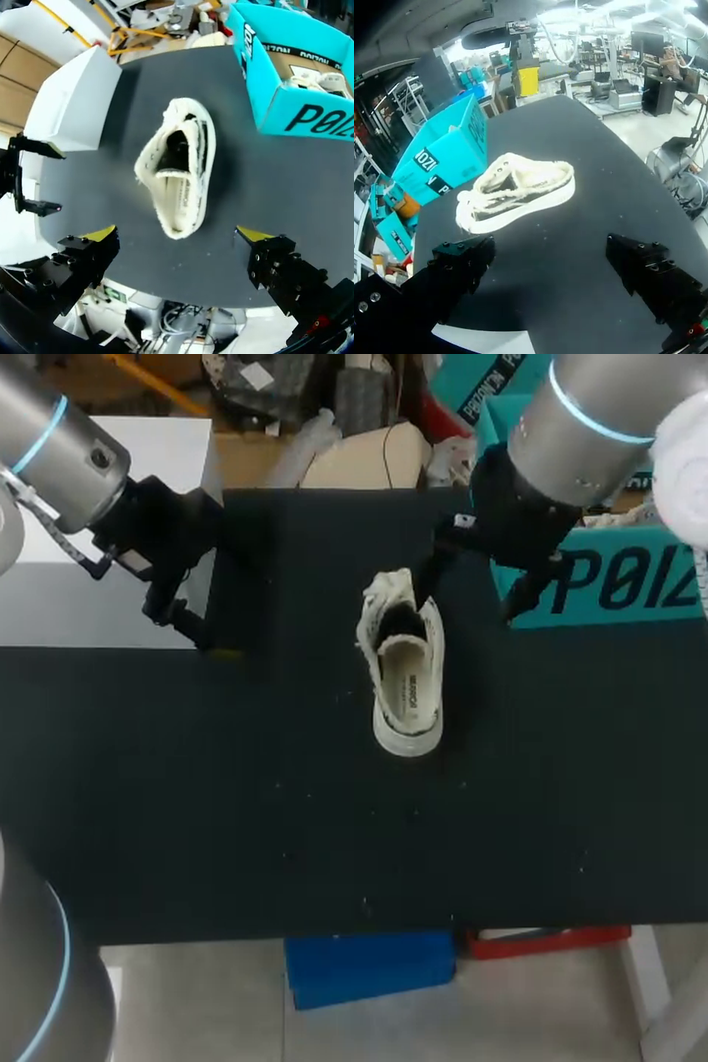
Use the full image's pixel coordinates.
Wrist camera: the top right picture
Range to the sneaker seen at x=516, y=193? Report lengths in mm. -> about 229 mm
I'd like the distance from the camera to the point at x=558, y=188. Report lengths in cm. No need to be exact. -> about 28 cm
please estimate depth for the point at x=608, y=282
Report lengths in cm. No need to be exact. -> about 18 cm
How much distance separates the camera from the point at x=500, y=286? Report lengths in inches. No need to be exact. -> about 9 in
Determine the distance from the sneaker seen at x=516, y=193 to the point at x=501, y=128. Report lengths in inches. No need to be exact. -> about 17 in
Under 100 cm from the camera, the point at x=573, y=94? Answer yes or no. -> no
